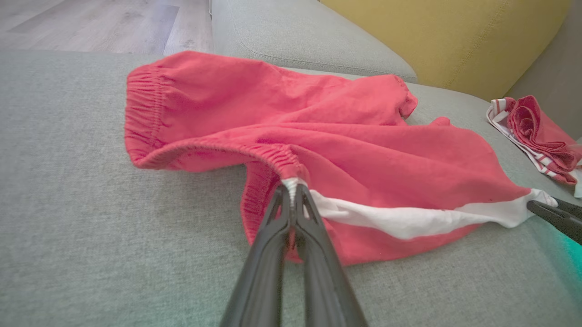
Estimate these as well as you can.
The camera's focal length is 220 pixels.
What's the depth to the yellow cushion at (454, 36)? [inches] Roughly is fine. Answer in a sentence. From the lens, the yellow cushion at (454, 36) is about 24 inches away.
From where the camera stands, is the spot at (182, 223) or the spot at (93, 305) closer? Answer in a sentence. The nearer to the camera, of the spot at (182, 223) and the spot at (93, 305), is the spot at (93, 305).
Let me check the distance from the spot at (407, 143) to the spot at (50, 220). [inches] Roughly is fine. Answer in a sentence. The spot at (407, 143) and the spot at (50, 220) are 10 inches apart.
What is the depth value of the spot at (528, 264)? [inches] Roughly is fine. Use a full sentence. The distance between the camera and the spot at (528, 264) comes out to 7 inches.
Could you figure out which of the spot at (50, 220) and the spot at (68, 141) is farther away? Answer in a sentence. Given the spot at (50, 220) and the spot at (68, 141), the farther one from the lens is the spot at (68, 141).
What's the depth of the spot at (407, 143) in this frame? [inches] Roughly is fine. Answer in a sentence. Measured from the camera, the spot at (407, 143) is 7 inches away.
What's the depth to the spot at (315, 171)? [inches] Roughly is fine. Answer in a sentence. From the viewpoint of this photo, the spot at (315, 171) is 5 inches away.
